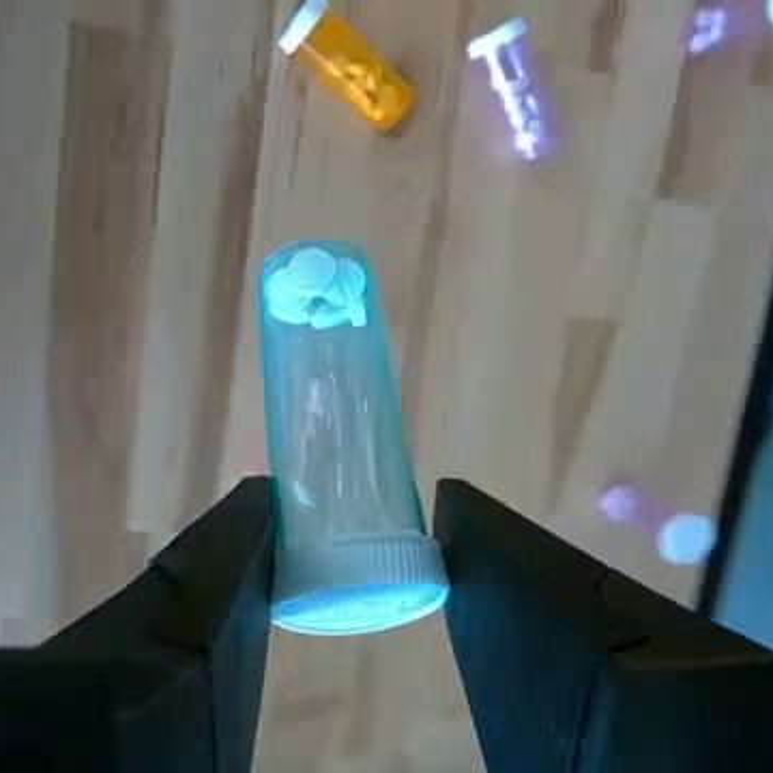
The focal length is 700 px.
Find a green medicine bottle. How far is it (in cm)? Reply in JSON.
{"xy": [338, 477], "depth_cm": 10.0}
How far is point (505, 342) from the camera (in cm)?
37.7
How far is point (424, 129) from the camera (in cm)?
34.0
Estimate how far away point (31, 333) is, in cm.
31.5
